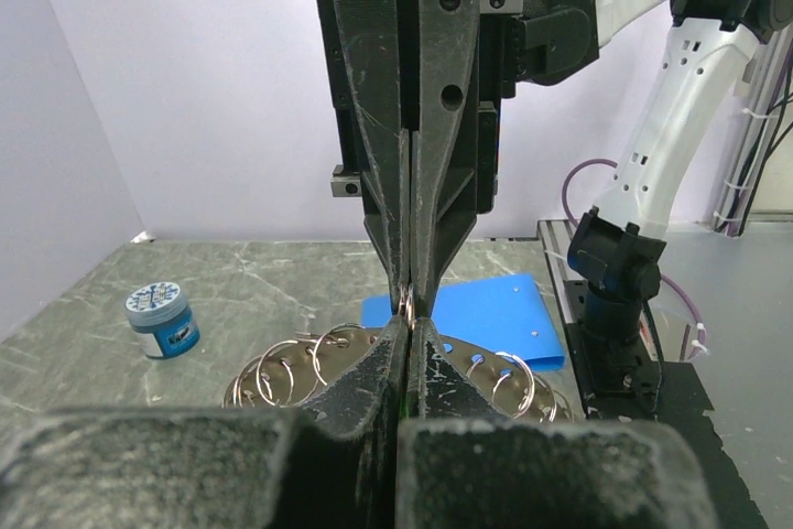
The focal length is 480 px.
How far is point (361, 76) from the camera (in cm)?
16.6
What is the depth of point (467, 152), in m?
0.196
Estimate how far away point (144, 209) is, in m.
0.843
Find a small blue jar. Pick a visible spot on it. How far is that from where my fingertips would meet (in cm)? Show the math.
Where the fingertips would meet: at (414, 323), depth ≈ 14.9 cm
Small blue jar: at (161, 319), depth ≈ 53.6 cm
Forward = object depth - fingertip depth = 53.6 - 14.9 = 38.7 cm
Right of the fingertips ≈ -30.3 cm
Down from the fingertips ≈ 4.1 cm
Total distance = sqrt(forward^2 + right^2 + down^2) = sqrt(38.7^2 + (-30.3)^2 + 4.1^2) = 49.3 cm
